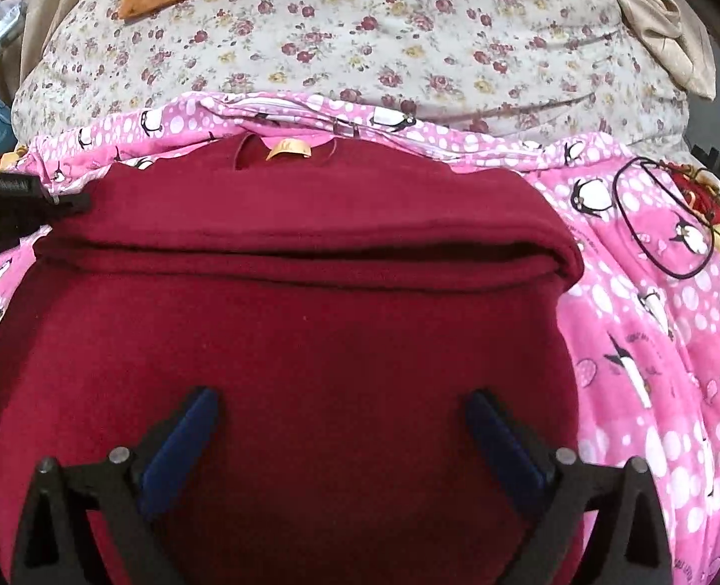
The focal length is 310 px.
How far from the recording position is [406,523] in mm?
72

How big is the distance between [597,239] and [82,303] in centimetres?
40.5

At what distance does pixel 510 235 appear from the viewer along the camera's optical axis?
120 mm

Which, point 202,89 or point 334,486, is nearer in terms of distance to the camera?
point 334,486

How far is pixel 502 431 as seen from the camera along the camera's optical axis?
77mm

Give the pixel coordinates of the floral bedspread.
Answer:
(379, 36)

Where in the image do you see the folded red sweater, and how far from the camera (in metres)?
(303,260), 0.136 metres

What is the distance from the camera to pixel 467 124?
31.0cm

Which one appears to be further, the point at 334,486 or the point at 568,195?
the point at 568,195

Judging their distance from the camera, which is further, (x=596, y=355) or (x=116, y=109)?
(x=116, y=109)

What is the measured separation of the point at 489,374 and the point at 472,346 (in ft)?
0.047

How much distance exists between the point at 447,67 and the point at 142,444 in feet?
1.442

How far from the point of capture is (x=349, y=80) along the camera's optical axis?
1.004 ft

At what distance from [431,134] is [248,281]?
278mm

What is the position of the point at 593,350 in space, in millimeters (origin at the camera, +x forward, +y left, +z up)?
(118, -118, -28)

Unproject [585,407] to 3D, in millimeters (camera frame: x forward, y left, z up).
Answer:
(100, -100, -48)

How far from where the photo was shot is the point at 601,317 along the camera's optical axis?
0.145 m

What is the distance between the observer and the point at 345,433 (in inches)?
3.69

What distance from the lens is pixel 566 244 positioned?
4.86 inches
